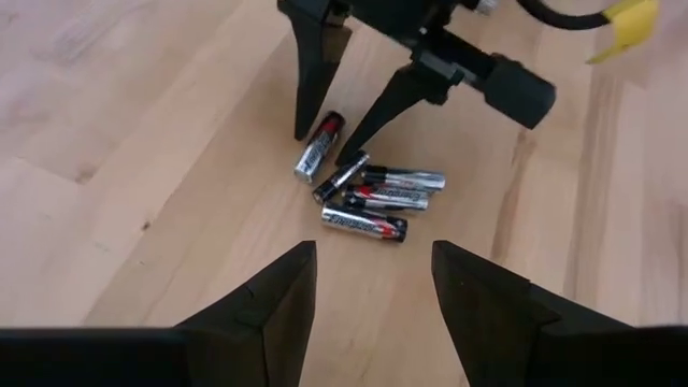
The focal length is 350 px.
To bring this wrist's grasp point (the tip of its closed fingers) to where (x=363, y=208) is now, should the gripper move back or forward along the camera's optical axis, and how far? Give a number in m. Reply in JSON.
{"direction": "forward", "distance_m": 0.098}

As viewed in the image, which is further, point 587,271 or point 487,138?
point 487,138

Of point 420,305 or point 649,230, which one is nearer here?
point 420,305

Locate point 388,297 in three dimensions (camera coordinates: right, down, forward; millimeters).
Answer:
(23, 56, 196)

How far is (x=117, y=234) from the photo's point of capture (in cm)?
19.2

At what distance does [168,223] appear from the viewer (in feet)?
0.65

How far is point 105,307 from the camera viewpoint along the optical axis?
0.18 metres

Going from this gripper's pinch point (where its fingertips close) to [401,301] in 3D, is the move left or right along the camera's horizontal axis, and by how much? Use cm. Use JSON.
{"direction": "right", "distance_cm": 2.0}

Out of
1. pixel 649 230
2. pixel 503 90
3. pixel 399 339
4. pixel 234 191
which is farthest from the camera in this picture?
pixel 649 230

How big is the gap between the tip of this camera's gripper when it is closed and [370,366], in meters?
0.10

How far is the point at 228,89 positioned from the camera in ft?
0.79

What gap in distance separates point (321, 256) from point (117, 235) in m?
0.11

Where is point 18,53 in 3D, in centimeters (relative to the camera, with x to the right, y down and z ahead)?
(-22.2, -9.8, 23.3)

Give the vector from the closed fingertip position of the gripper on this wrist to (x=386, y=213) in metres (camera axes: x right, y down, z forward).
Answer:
(0.014, -0.009, 0.105)

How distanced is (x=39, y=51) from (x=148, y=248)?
0.556 feet

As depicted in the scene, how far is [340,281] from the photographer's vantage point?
0.644 feet

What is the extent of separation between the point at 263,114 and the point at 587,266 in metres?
0.23

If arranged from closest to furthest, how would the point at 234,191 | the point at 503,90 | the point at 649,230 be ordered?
the point at 503,90
the point at 234,191
the point at 649,230

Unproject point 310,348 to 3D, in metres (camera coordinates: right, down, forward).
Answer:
(-0.019, 0.079, 0.180)

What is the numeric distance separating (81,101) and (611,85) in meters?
0.40

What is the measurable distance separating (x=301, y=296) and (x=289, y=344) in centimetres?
1.1

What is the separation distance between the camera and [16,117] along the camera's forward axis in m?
0.21

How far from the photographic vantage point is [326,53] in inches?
7.61

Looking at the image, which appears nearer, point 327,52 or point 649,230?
point 327,52

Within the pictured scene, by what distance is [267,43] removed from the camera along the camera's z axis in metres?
0.26

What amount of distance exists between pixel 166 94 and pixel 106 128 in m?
0.04

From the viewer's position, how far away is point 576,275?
0.21 m
